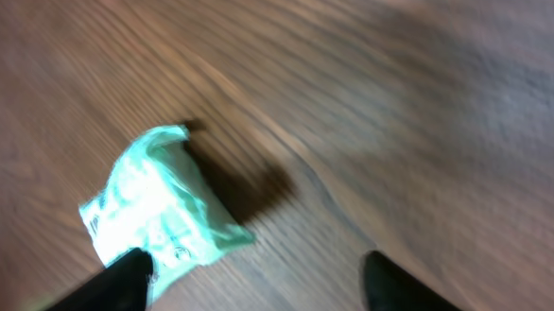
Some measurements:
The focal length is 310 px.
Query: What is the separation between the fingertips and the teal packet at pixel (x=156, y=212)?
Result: 6 centimetres
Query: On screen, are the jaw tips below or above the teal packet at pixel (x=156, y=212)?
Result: below
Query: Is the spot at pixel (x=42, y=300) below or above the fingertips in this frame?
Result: below
